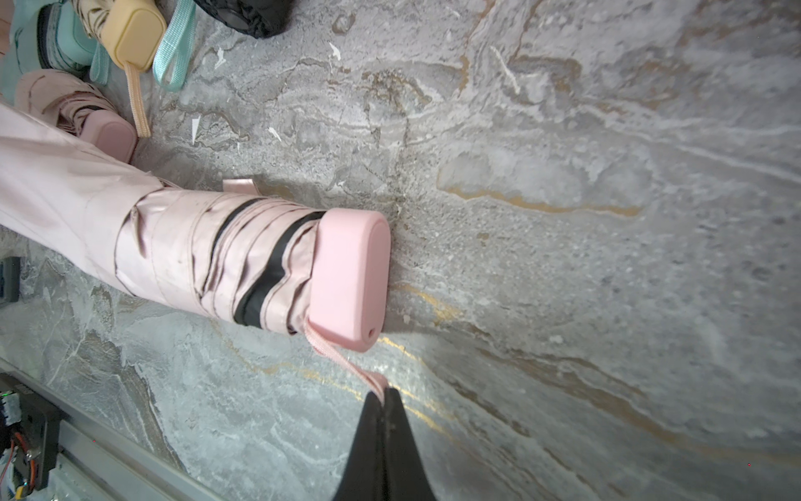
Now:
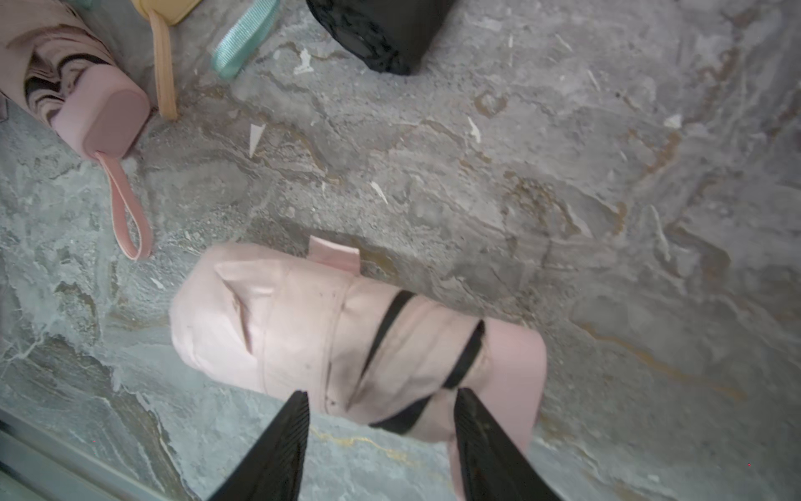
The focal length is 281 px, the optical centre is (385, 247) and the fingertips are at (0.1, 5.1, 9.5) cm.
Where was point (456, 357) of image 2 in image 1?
[281, 233]
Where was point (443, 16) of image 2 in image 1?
out of view
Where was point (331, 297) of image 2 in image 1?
[203, 205]
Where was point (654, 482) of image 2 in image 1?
[557, 344]
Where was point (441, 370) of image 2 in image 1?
[268, 245]
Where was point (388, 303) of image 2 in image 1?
[242, 202]
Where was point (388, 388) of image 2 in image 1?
[232, 270]
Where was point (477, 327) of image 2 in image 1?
[314, 212]
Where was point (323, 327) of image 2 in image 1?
[188, 225]
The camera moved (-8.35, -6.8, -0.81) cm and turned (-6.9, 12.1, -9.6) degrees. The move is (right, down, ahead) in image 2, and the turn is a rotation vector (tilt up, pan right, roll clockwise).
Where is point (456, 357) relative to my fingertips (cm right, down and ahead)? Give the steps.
Match in image 1: (281, 233)
Lens distortion: small
Without the rotation = (281, 233) rotated by (6.9, -12.1, 9.6) degrees = (212, 170)
Shift in x = 212 − 456 = -244 px
Pixels from centre = 212 − 385 = -173 px
Depth = (focal length × move right − pixels from centre × move ahead) / shift = (281 × (-8.35) − (-173) × (-0.81)) / (-244) = (-2346.35 − 140.13) / (-244) = -2486.48 / (-244) = 10.2 cm
Right of the camera ≈ 2.6 cm
Down from the camera ≈ 3.7 cm
From the fingertips = (right, down, depth) − fingertips = (2.6, 3.7, 10.2) − (0.1, 5.1, 9.5) = (2.5, -1.4, 0.7) cm
Between the fingers? maybe
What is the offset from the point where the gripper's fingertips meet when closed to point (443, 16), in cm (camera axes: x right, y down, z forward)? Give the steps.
Match in image 1: out of view, so can't triangulate
Depth by eye ≈ 12.9 cm
Right of the camera ≈ 2.7 cm
Down from the camera ≈ -9.9 cm
From the fingertips = (right, down, depth) − fingertips = (2.7, -9.9, 12.9) − (0.1, 5.1, 9.5) = (2.6, -15.0, 3.4) cm
Between the fingers? no
